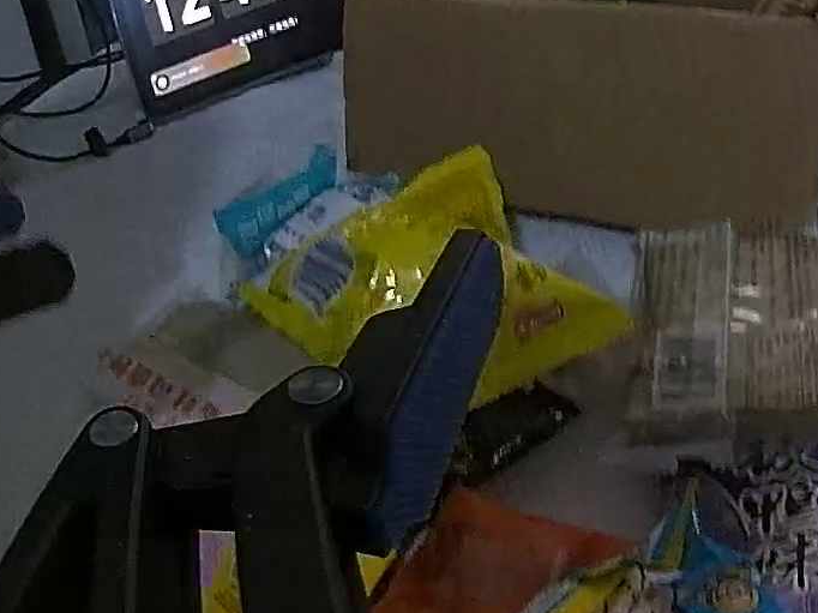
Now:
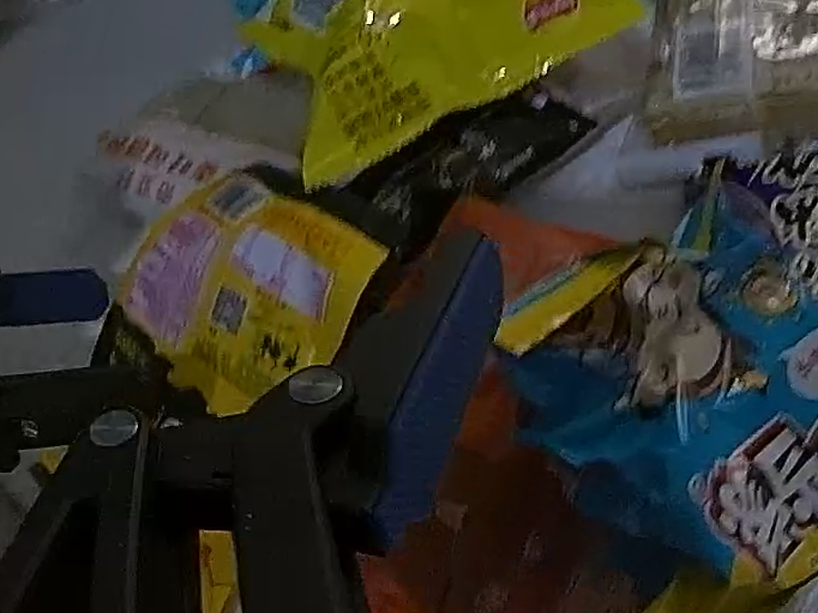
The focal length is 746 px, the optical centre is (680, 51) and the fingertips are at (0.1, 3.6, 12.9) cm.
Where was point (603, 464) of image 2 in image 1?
out of view
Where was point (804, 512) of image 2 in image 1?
out of view
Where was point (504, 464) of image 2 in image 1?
out of view
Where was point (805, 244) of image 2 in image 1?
[769, 536]
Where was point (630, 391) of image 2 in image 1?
out of view
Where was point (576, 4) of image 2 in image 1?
[563, 314]
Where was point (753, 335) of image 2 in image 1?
out of view
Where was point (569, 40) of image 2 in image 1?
[555, 351]
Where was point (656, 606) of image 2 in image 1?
out of view
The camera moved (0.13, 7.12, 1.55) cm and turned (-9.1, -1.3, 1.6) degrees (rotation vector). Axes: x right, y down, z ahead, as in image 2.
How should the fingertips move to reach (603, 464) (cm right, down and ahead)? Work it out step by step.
Same point in image 1: out of view, so can't triangulate
Estimated depth ≈ 13.4 cm
Right of the camera ≈ -1.6 cm
Down from the camera ≈ 8.4 cm
From the fingertips = (right, down, depth) - fingertips = (-1.6, 8.4, 13.4) - (0.1, 3.6, 12.9) = (-1.7, 4.8, 0.5) cm
Would closing now pinch that exact spot? no
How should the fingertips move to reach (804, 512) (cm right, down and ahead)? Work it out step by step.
Same point in image 1: out of view, so can't triangulate
Estimated depth ≈ 14.2 cm
Right of the camera ≈ 2.8 cm
Down from the camera ≈ 10.3 cm
From the fingertips = (right, down, depth) - fingertips = (2.8, 10.3, 14.2) - (0.1, 3.6, 12.9) = (2.7, 6.7, 1.3) cm
Would closing now pinch that exact spot? no
